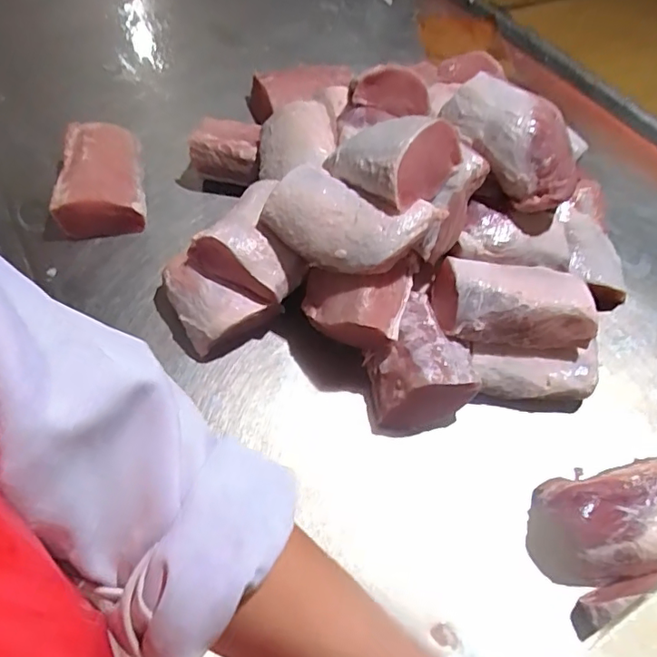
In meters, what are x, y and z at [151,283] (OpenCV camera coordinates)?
(-0.238, -0.061, 0.745)

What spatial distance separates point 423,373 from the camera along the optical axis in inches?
24.06

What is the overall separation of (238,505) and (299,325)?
438 mm

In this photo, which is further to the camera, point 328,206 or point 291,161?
point 291,161

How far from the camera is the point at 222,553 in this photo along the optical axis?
0.907 feet

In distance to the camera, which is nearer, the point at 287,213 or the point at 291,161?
the point at 287,213

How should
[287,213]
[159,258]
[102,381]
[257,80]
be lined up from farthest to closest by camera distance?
1. [257,80]
2. [159,258]
3. [287,213]
4. [102,381]

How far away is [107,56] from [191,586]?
1.121 m

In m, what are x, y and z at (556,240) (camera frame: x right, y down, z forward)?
(0.312, -0.121, 0.755)

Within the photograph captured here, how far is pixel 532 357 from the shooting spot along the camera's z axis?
682 millimetres

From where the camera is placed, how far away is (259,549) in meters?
0.284

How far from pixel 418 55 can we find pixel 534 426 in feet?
3.528

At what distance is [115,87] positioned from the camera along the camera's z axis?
1.051m

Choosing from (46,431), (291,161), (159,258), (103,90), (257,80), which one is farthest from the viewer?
(103,90)

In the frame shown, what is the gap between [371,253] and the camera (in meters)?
0.618

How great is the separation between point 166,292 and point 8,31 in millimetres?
866

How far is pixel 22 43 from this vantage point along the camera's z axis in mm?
1145

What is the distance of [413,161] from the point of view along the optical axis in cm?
61.8

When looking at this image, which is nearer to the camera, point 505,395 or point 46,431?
point 46,431

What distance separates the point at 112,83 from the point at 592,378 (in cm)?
98.9

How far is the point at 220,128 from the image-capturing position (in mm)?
860

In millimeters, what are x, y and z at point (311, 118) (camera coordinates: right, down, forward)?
(-24, -295, 775)

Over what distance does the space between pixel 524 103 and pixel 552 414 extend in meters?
0.436
